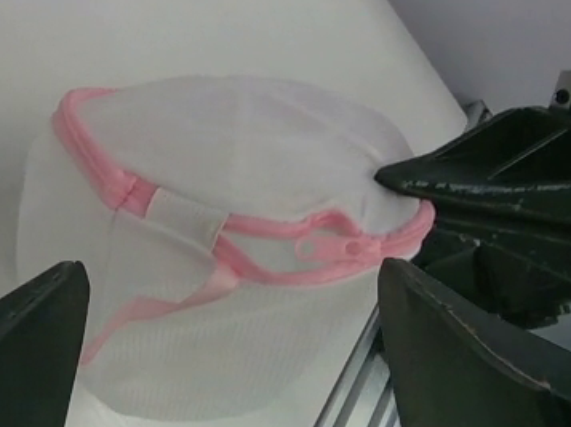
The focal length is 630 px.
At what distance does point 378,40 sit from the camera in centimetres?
68.9

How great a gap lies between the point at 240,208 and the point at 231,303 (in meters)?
0.031

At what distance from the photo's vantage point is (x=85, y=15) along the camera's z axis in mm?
425

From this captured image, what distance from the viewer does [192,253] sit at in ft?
0.638

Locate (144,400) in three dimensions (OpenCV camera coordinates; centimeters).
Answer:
(-5.0, 6.7, 22.1)

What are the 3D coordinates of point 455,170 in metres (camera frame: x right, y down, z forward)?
(0.062, -0.016, 0.239)

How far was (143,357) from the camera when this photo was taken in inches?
8.29

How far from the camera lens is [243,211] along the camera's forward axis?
195 millimetres

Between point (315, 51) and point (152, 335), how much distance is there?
0.449 metres

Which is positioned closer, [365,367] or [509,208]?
[509,208]

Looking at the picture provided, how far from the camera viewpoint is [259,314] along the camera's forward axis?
0.671ft

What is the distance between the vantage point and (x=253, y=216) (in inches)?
7.69

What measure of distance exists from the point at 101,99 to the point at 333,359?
338 mm

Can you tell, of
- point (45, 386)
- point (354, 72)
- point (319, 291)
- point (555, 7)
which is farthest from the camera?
point (555, 7)

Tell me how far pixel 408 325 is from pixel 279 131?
108mm

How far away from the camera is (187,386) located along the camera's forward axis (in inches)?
8.57

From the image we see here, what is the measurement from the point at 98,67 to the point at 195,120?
238 mm

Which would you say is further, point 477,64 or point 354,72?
point 477,64

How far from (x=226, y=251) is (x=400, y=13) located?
645mm

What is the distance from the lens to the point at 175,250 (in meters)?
0.195

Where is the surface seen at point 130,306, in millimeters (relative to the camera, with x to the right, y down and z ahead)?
(-51, 30, 202)

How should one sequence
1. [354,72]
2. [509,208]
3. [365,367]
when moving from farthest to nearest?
[354,72]
[365,367]
[509,208]

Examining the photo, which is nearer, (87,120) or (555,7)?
(87,120)
